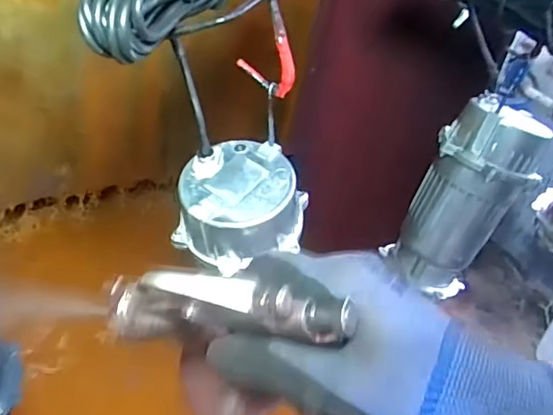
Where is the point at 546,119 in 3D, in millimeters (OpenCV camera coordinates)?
(1028, -337, 2121)

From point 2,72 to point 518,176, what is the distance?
1072 mm

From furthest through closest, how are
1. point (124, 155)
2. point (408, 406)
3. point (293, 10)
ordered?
point (124, 155) → point (293, 10) → point (408, 406)

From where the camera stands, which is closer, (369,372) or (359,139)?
(369,372)

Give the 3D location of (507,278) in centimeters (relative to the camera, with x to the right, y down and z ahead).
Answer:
(104.3, 32.2, 251.6)

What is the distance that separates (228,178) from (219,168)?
0.020 m

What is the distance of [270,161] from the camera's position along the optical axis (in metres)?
0.639

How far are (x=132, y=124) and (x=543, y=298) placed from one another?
1975 millimetres

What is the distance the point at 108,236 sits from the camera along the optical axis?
177.3 cm

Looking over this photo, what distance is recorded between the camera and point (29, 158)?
4.454 ft

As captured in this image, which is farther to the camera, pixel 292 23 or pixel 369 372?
pixel 292 23

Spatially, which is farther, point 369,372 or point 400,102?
point 400,102

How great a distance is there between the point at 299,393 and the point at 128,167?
1512 millimetres

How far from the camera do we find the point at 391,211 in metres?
1.613

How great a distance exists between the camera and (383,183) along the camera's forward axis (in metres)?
1.635

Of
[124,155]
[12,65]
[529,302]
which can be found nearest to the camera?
[12,65]

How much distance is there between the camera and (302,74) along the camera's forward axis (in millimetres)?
1596

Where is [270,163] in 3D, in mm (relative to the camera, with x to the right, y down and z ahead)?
(-8, -52, 639)

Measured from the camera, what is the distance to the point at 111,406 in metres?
1.190

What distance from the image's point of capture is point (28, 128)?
1299mm

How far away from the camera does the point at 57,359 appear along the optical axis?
4.404 ft

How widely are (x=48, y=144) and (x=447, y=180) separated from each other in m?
0.986

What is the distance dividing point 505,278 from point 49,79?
6.941 ft
